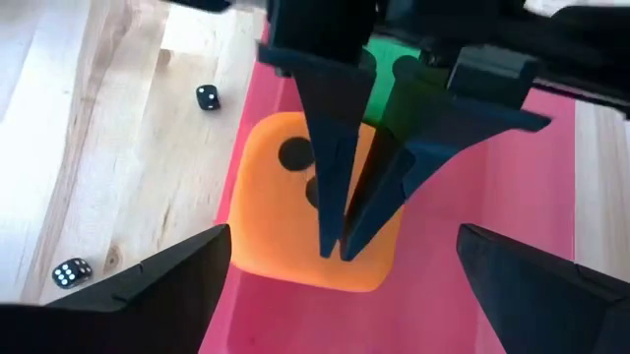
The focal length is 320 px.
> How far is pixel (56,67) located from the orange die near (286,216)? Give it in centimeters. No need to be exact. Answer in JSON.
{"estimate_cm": 22}
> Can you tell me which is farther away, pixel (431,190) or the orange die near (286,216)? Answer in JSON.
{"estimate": "pixel (431,190)"}
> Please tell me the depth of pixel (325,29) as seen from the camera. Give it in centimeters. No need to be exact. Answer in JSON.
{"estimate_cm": 7}
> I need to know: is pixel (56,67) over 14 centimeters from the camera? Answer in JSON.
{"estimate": true}
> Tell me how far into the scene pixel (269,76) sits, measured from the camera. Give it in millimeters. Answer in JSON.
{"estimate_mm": 241}
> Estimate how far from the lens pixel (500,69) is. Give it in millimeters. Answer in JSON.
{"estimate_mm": 80}
